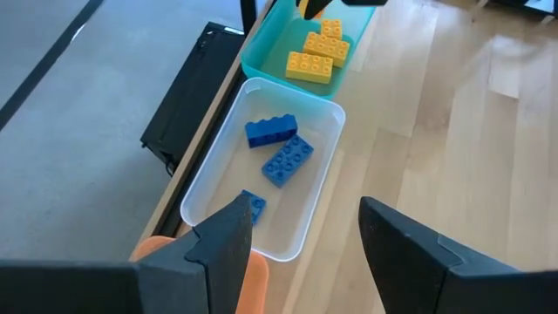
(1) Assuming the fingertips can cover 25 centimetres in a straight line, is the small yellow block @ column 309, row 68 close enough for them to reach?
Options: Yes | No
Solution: No
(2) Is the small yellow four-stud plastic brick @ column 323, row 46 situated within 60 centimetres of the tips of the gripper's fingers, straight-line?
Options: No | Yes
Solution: Yes
